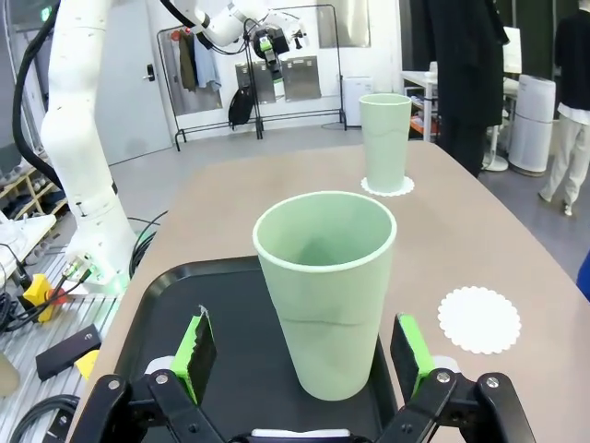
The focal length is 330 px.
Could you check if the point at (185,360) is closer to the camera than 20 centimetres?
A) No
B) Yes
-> B
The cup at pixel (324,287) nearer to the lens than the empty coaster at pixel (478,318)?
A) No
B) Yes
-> B
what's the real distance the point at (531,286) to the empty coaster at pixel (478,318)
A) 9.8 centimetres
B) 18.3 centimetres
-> A
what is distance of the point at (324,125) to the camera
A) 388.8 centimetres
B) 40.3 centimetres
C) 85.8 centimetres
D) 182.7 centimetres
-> A
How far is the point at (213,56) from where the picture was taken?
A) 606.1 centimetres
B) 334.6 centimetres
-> B
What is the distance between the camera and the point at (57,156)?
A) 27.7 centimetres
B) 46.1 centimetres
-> B
